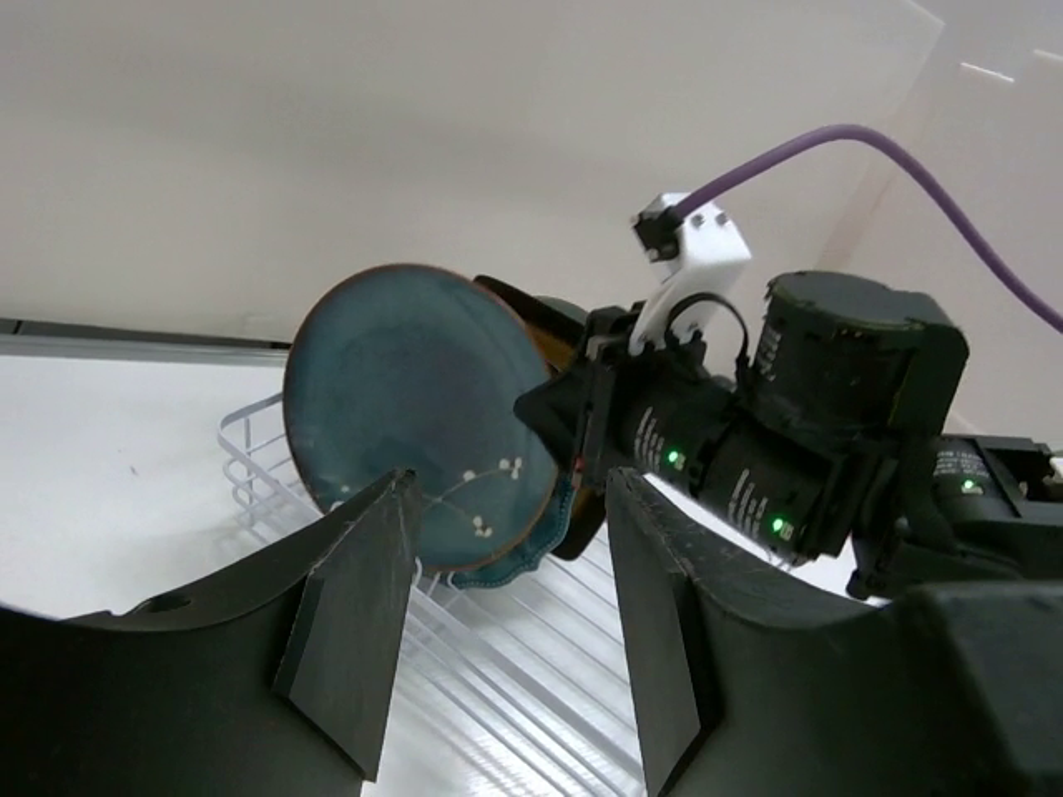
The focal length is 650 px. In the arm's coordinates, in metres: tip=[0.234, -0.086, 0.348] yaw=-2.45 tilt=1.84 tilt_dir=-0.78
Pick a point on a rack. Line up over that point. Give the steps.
Rack: at (510, 679)
Where the gripper would land: below the picture
Gap right in the picture ~ 0.098 m
Gap up in the picture ~ 0.178 m
Picture right, in the arm's axes = (cos(yaw), sin(yaw)) = (cos(-2.45), sin(-2.45)) = (-0.770, -0.638)
Picture up, in the arm's axes = (-sin(yaw), cos(yaw)) = (0.638, -0.770)
Move = gap right * picture right + gap up * picture up = 0.098 * (-0.770, -0.638) + 0.178 * (0.638, -0.770) = (0.038, -0.200) m
Target = tip + move = (0.234, -0.086) + (0.038, -0.200) = (0.272, -0.286) m
Distance to move = sqrt(0.038**2 + (-0.200)**2) = 0.204 m
Lined up already (within 0.02 m)? 0.204 >= 0.02, so no
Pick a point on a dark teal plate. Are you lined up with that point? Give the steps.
Dark teal plate: at (411, 364)
Where the gripper would land: below the picture
Gap right in the picture ~ -0.036 m
Gap up in the picture ~ 0.273 m
Picture right, in the arm's axes = (cos(yaw), sin(yaw)) = (cos(-2.45), sin(-2.45)) = (-0.770, -0.638)
Picture up, in the arm's axes = (-sin(yaw), cos(yaw)) = (0.638, -0.770)
Move = gap right * picture right + gap up * picture up = -0.036 * (-0.770, -0.638) + 0.273 * (0.638, -0.770) = (0.202, -0.187) m
Target = tip + move = (0.234, -0.086) + (0.202, -0.187) = (0.436, -0.273) m
Distance to move = sqrt(0.202**2 + (-0.187)**2) = 0.275 m
Lined up (within 0.02 m)? 0.275 >= 0.02, so no
